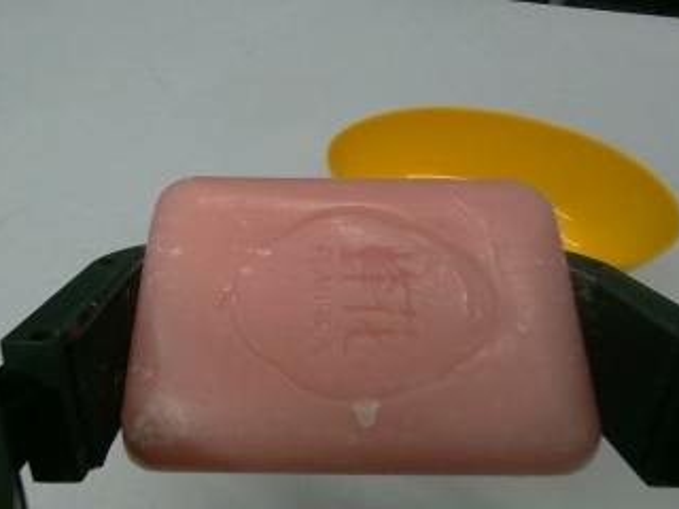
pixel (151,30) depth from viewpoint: 389 mm
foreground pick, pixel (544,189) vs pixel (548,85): pixel (544,189)
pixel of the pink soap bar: (359,329)
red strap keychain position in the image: not in frame
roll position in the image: no roll visible
